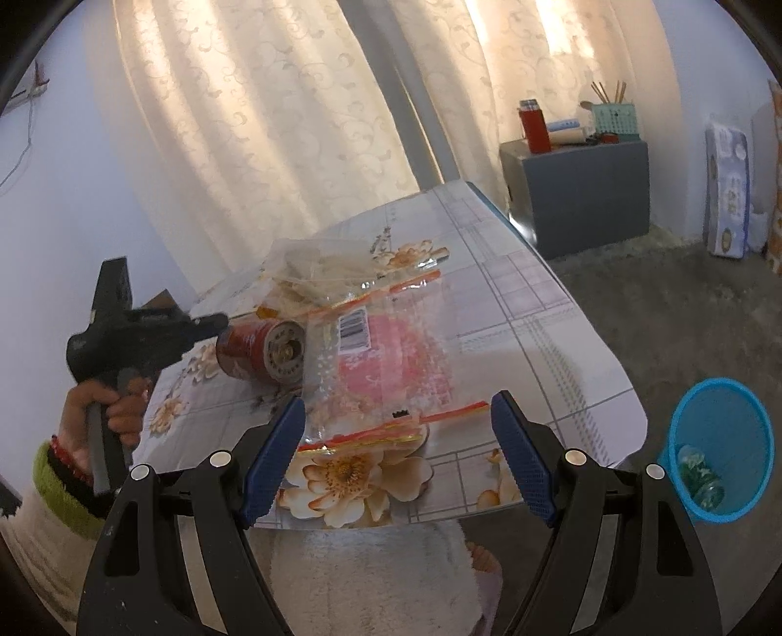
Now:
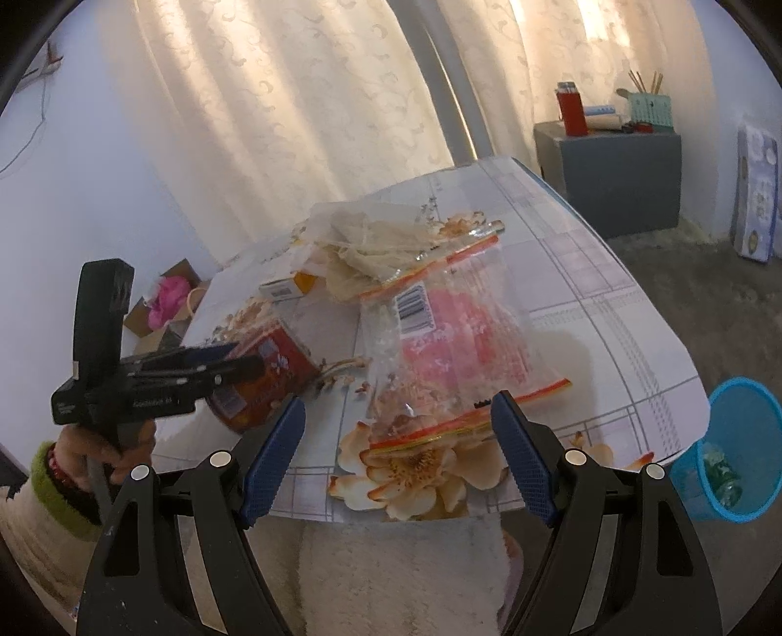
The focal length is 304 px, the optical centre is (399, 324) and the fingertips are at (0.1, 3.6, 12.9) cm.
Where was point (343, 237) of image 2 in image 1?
[296, 272]
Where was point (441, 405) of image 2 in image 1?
[366, 416]
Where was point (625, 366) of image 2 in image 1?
[549, 383]
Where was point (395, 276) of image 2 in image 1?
[341, 301]
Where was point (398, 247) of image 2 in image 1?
[345, 279]
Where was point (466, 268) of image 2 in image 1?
[406, 297]
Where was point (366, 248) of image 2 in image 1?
[316, 281]
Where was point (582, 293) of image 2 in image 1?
[513, 314]
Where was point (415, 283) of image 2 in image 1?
[358, 307]
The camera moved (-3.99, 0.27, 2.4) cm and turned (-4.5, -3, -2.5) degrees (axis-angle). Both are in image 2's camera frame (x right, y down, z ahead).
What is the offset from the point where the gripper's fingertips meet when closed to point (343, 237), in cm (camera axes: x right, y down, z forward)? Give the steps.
In image 1: (296, 272)
Lens distortion: too large to triangulate
Estimated depth ~ 31.0 cm
Right of the camera ~ -5.9 cm
Down from the camera ~ -9.2 cm
Offset = (right, down, depth) - fingertips = (-5.9, -9.2, 31.0) - (0.1, 3.6, 12.9) = (-6.0, -12.8, 18.1) cm
Would closing now pinch that exact spot? no
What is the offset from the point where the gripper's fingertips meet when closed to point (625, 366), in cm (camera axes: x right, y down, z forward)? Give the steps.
In image 1: (549, 383)
Lens distortion: too large to triangulate
Estimated depth ~ 16.0 cm
Right of the camera ~ 15.1 cm
Down from the camera ~ 2.8 cm
Offset = (right, down, depth) - fingertips = (15.1, 2.8, 16.0) - (0.1, 3.6, 12.9) = (15.0, -0.8, 3.1) cm
Would closing now pinch that exact spot? no
